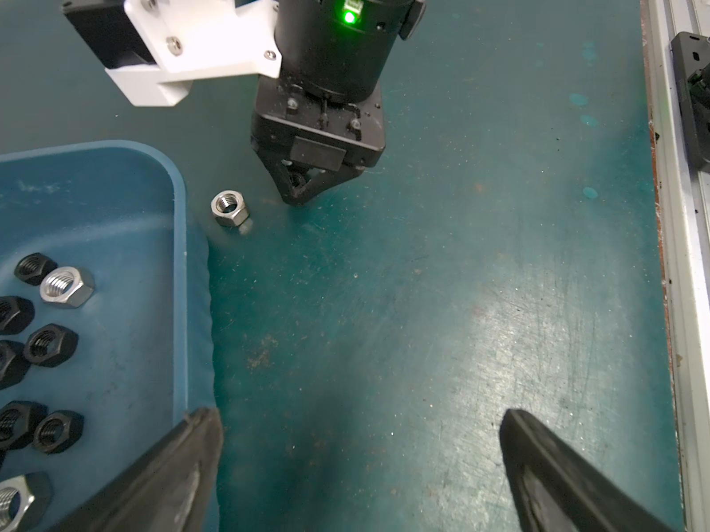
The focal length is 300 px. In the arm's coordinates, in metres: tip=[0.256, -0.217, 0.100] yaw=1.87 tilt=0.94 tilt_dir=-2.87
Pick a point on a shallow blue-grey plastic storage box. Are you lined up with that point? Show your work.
Shallow blue-grey plastic storage box: pixel (179, 220)
Where the gripper would land if it went straight down: (355, 423)
Gap right in the image ≈ -0.093 m
Gap up in the image ≈ 0.087 m
Image right, in the arm's axes = (cos(yaw), sin(yaw)) = (cos(1.87), sin(1.87)) = (-0.295, 0.956)
Image up, in the arm's axes = (-sin(yaw), cos(yaw)) = (-0.956, -0.295)
Move = gap right × image right + gap up × image up = -0.093 × (-0.295, 0.956) + 0.087 × (-0.956, -0.295) = (-0.056, -0.115) m
New position = tip + move = (0.256, -0.217) + (-0.056, -0.115) = (0.200, -0.332) m
Distance to move = √((-0.056)² + (-0.115)²) = 0.128 m
Lined up (within 0.02 m)? 0.128 ≥ 0.02, so no
